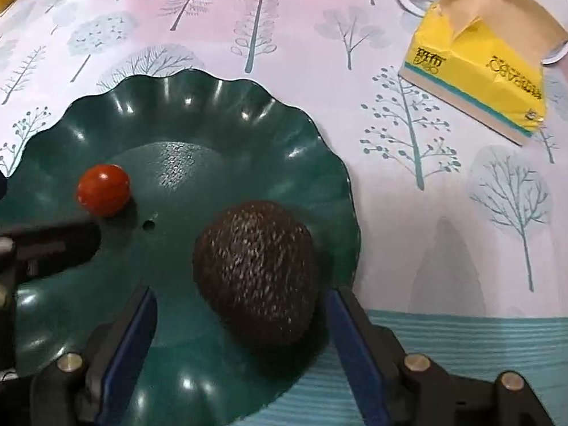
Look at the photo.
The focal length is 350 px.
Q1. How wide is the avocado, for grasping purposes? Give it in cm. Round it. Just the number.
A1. 6

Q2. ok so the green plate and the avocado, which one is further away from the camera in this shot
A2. green plate

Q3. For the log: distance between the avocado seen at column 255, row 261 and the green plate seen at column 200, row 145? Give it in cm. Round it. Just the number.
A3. 12

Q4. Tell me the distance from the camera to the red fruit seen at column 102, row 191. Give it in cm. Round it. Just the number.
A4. 20

